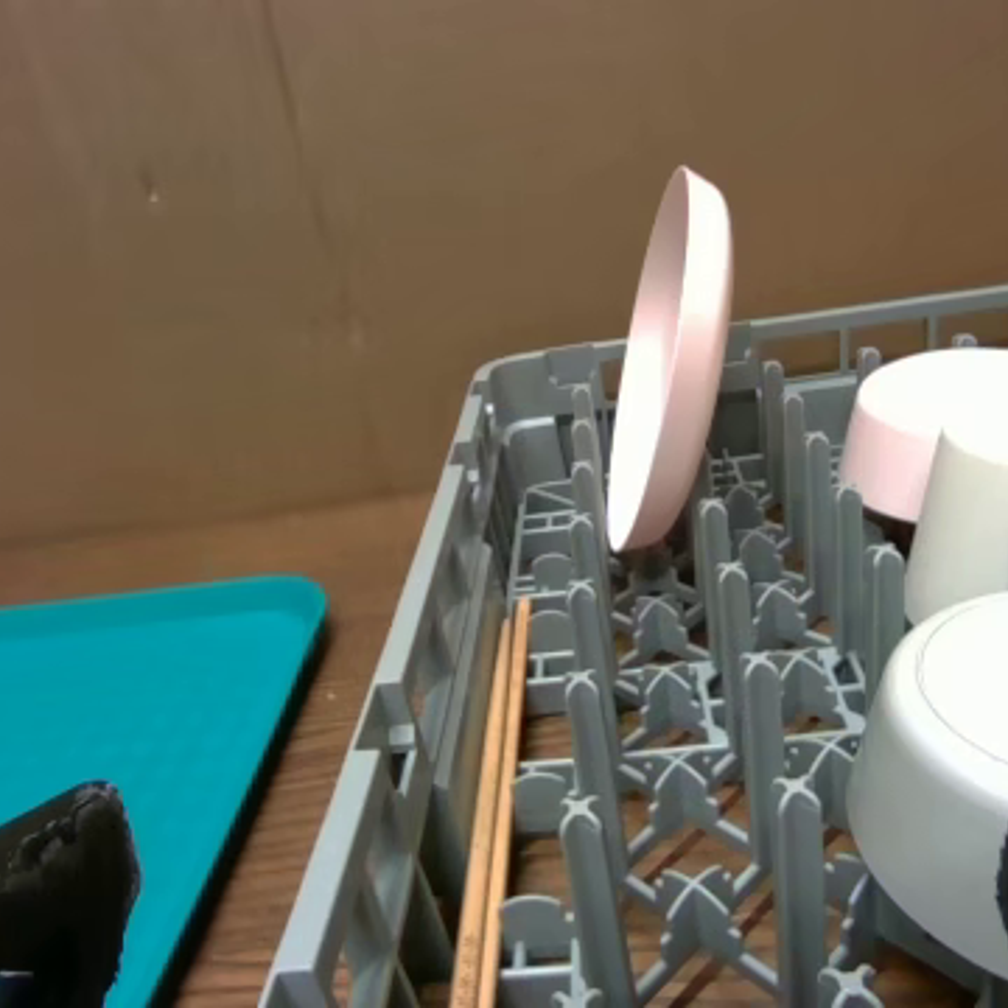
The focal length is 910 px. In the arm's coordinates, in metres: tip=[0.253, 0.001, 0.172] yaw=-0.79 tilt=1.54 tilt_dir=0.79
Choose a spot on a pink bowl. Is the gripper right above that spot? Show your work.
Pink bowl: pixel (679, 359)
Spot straight below the gripper: below the picture
Error right in the picture ~ 0.037 m
Error up in the picture ~ 0.272 m
Picture right, in the arm's axes = (cos(yaw), sin(yaw)) = (cos(-0.79), sin(-0.79)) = (0.704, -0.710)
Picture up, in the arm's axes = (-sin(yaw), cos(yaw)) = (0.710, 0.704)
Move = error right * picture right + error up * picture up = 0.037 * (0.704, -0.710) + 0.272 * (0.710, 0.704) = (0.219, 0.165) m
Target = tip + move = (0.253, 0.001) + (0.219, 0.165) = (0.472, 0.166) m
Length of the move = sqrt(0.219**2 + 0.165**2) = 0.274 m
Lined up (within 0.02 m)? 0.274 >= 0.02, so no
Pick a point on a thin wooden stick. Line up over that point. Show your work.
Thin wooden stick: pixel (519, 673)
Spot straight below the gripper: below the picture
Error right in the picture ~ -0.046 m
Error up in the picture ~ 0.249 m
Picture right, in the arm's axes = (cos(yaw), sin(yaw)) = (cos(-0.79), sin(-0.79)) = (0.704, -0.710)
Picture up, in the arm's axes = (-sin(yaw), cos(yaw)) = (0.710, 0.704)
Move = error right * picture right + error up * picture up = -0.046 * (0.704, -0.710) + 0.249 * (0.710, 0.704) = (0.144, 0.208) m
Target = tip + move = (0.253, 0.001) + (0.144, 0.208) = (0.397, 0.209) m
Length of the move = sqrt(0.144**2 + 0.208**2) = 0.253 m
Lined up before the move (within 0.02 m)? 0.253 >= 0.02, so no
